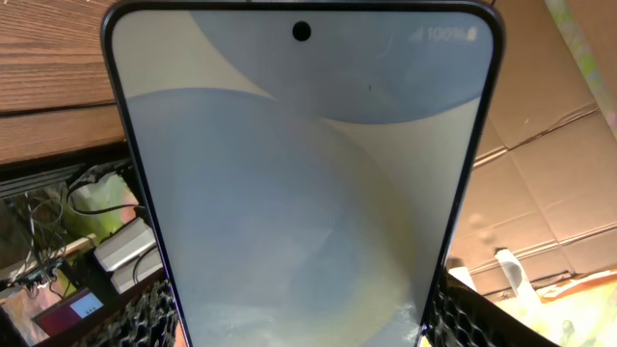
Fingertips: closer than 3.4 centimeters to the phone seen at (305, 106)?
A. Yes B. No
B. No
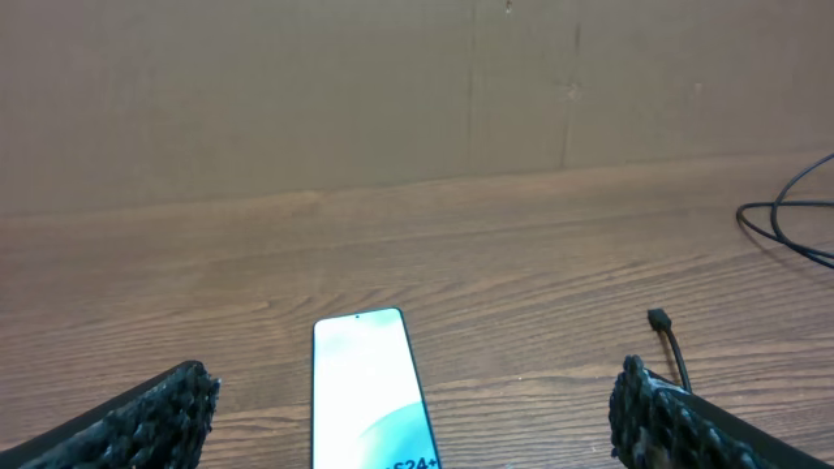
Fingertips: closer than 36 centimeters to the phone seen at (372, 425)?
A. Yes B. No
A. Yes
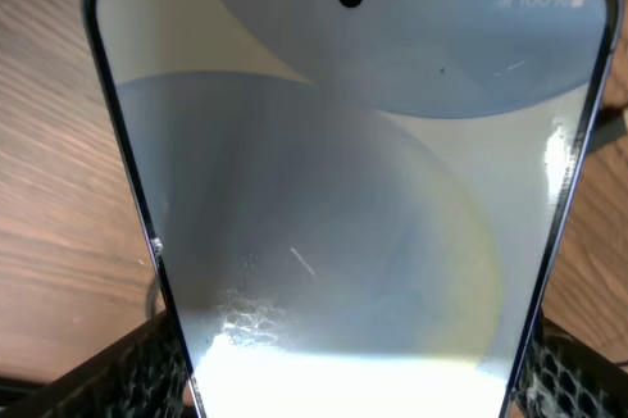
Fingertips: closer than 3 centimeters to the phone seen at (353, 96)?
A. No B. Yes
A. No
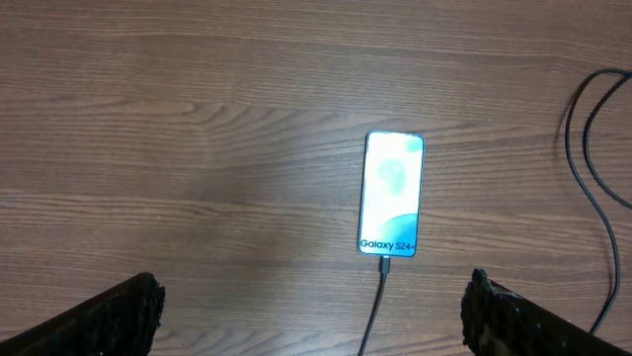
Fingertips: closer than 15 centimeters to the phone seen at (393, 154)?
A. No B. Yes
A. No
